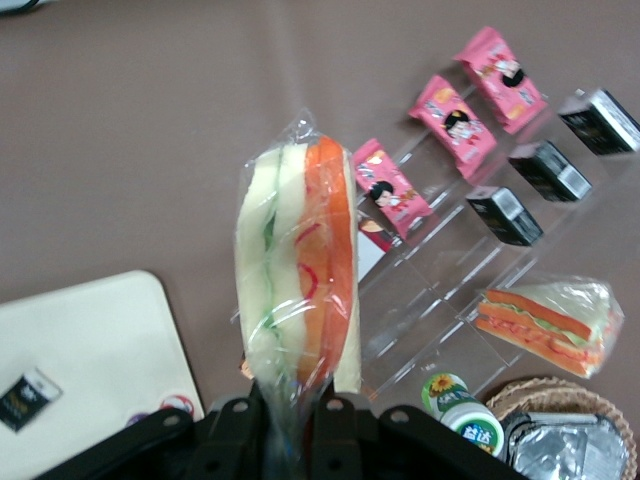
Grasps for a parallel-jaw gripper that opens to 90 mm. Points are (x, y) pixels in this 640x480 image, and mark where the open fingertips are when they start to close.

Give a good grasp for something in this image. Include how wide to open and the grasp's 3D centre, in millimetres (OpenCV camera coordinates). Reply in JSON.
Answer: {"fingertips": [[525, 193], [565, 152]], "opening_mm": 64, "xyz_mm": [250, -77, 432]}

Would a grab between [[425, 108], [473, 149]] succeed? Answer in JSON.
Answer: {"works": false, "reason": "too_narrow"}

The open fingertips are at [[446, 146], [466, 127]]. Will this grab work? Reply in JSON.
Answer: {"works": false, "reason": "too_narrow"}

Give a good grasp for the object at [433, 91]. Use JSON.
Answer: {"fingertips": [[426, 152], [472, 106]]}

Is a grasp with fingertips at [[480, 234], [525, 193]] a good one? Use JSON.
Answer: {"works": true}

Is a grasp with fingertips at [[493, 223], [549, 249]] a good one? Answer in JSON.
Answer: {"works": false, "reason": "finger_hits_object"}

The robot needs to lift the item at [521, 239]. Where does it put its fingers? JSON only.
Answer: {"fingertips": [[482, 241], [529, 193]]}

